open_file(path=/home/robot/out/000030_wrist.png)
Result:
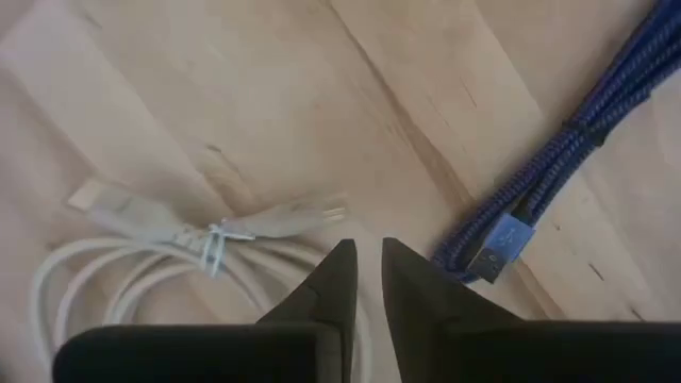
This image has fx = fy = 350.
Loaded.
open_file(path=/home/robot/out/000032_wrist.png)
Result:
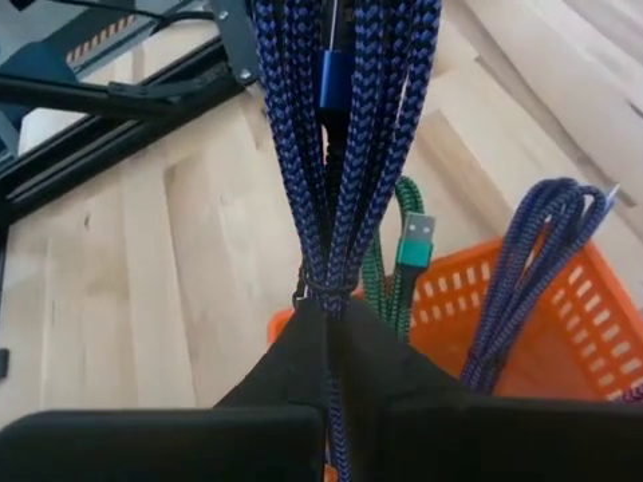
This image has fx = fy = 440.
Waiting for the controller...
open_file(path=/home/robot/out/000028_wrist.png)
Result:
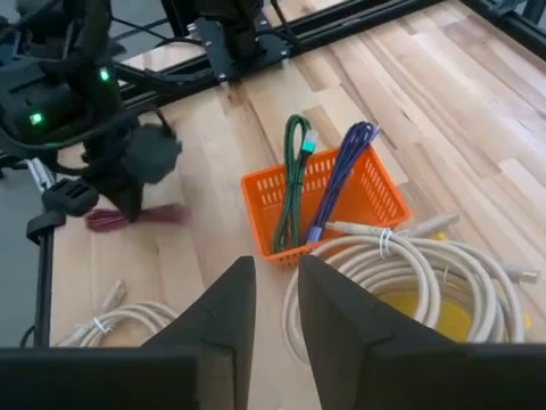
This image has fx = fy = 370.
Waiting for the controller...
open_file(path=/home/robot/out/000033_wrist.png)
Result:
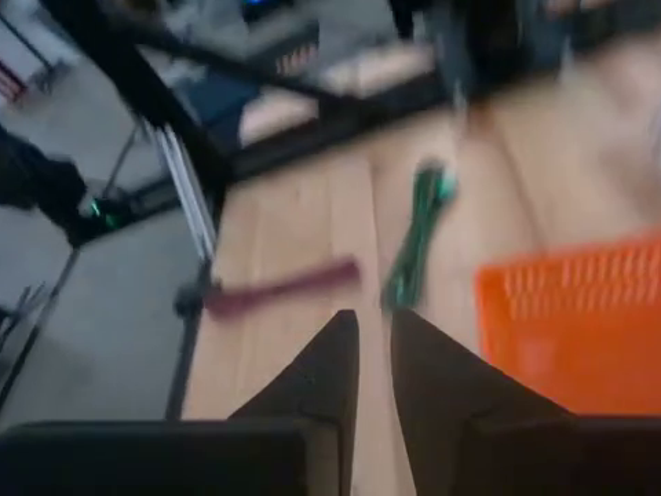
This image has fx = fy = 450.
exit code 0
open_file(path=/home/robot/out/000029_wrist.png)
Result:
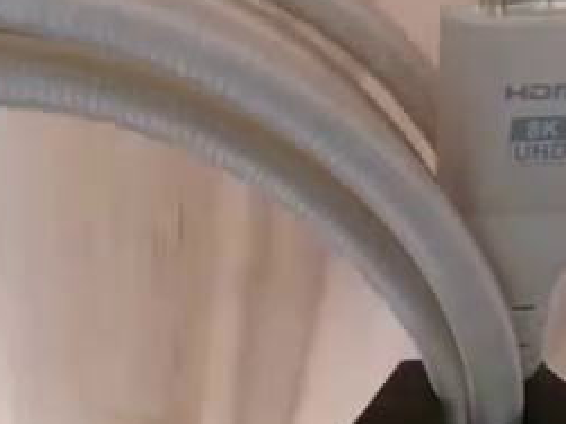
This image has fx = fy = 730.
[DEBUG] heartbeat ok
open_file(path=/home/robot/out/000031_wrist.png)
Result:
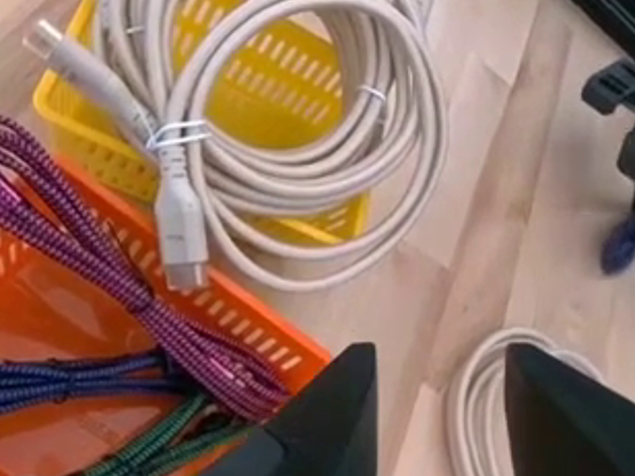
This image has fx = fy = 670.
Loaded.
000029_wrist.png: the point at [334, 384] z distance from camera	18.4 cm
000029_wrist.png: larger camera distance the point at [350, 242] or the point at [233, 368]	the point at [233, 368]
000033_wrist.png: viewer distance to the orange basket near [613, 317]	28.9 cm
